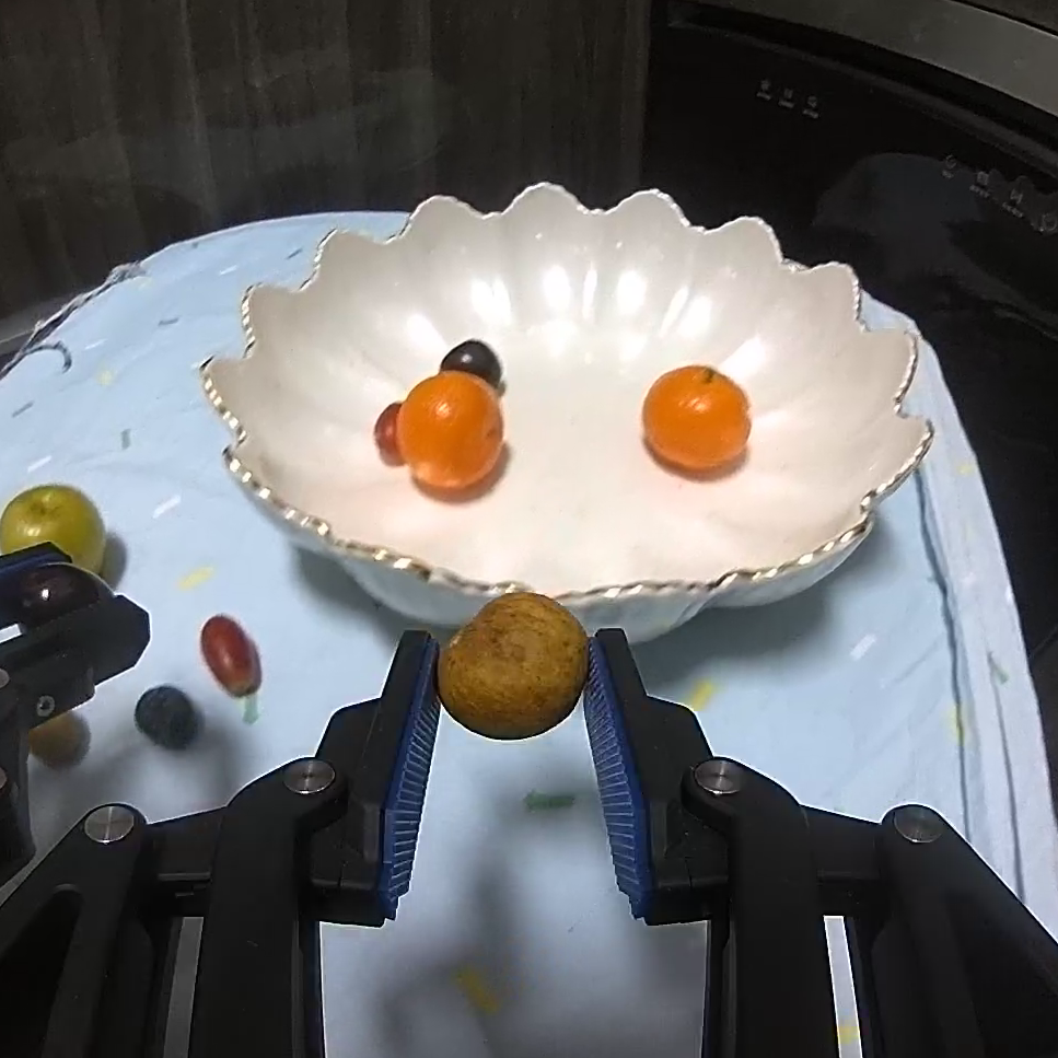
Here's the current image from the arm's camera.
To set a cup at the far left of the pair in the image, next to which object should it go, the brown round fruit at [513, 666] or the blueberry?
the blueberry
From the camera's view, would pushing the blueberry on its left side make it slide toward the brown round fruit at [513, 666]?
yes
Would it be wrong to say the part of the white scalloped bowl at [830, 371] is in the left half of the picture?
yes
